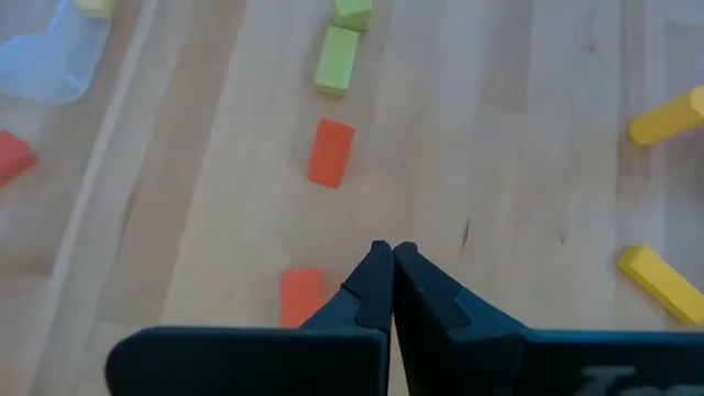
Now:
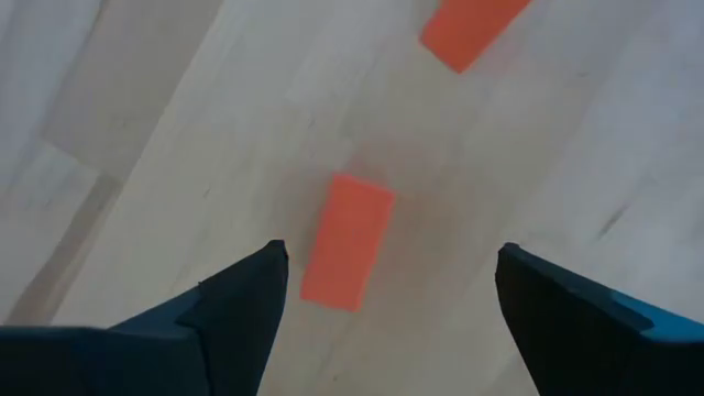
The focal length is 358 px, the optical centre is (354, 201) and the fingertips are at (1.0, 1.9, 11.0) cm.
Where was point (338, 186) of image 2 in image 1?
[287, 277]
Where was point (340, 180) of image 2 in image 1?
[288, 274]
